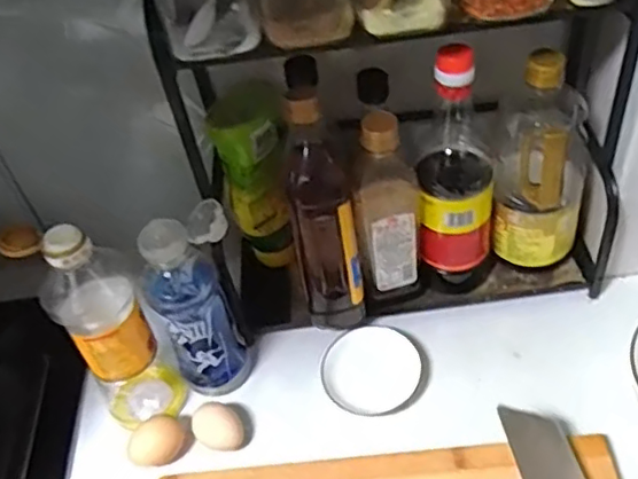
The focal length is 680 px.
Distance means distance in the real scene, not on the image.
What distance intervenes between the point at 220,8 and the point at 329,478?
42.0 cm

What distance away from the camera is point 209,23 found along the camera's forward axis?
1.704 feet

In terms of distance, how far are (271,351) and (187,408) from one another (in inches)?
3.98

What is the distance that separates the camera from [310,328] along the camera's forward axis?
74.2cm

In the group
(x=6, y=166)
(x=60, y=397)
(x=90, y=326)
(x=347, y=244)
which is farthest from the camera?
(x=6, y=166)

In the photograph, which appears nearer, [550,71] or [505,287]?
[550,71]

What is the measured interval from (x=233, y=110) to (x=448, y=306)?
12.24 inches

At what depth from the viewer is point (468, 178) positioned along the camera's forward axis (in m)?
0.644

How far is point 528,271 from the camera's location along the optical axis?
75.6 centimetres

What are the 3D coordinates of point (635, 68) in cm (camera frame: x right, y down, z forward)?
(27.1, -14.7, 55.6)

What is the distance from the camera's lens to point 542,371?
2.254 feet

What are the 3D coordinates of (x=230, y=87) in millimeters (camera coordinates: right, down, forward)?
(-90, -156, 699)

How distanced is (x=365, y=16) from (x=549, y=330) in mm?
393

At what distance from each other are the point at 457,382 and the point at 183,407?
280 millimetres

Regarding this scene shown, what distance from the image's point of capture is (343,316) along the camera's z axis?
0.730m

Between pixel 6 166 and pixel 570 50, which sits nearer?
pixel 570 50

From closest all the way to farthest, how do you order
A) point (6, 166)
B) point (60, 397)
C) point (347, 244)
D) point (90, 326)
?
1. point (90, 326)
2. point (347, 244)
3. point (60, 397)
4. point (6, 166)

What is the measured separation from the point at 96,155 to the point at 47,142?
82mm

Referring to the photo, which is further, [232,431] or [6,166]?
[6,166]

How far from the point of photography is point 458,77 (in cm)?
57.0

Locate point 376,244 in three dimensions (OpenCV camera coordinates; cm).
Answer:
(5.7, 0.5, 67.0)

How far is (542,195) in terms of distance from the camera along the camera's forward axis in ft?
2.141

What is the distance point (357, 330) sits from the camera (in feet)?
2.367
